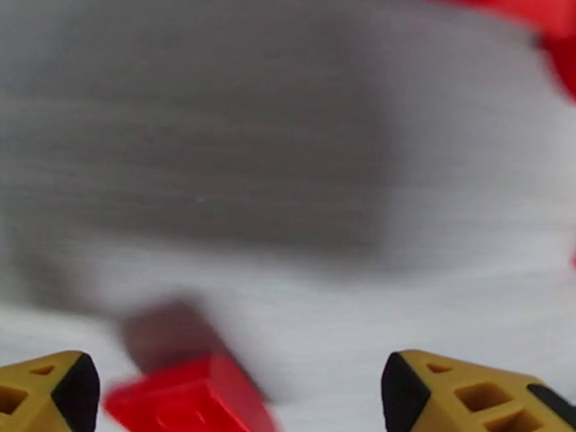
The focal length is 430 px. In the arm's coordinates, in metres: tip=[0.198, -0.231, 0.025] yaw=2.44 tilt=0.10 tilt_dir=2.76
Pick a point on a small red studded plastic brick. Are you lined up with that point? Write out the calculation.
Small red studded plastic brick: pixel (198, 421)
Where the gripper would land: (227, 325)
Gap right in the picture ≈ -0.010 m
Gap up in the picture ≈ -0.015 m
Picture right, in the arm's axes = (cos(yaw), sin(yaw)) = (cos(2.44), sin(2.44)) = (-0.764, 0.645)
Picture up, in the arm's axes = (-sin(yaw), cos(yaw)) = (-0.645, -0.764)
Move = gap right × picture right + gap up × picture up = -0.010 × (-0.764, 0.645) + (-0.015) × (-0.645, -0.764) = (0.017, 0.005) m
Target = tip + move = (0.198, -0.231) + (0.017, 0.005) = (0.215, -0.226) m
Distance to move = √(0.017² + 0.005²) = 0.018 m
Lined up (within 0.02 m)? 0.018 < 0.02, so yes
